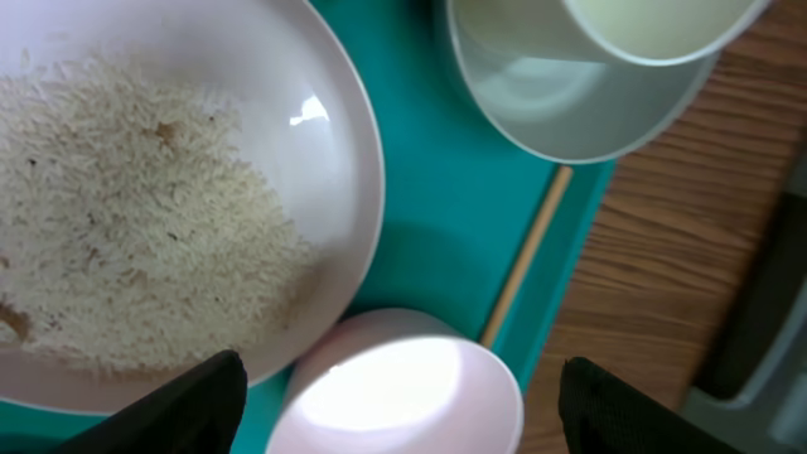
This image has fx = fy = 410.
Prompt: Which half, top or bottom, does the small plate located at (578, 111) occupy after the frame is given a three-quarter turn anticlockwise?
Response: bottom

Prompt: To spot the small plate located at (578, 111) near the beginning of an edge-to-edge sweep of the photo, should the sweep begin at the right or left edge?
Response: right

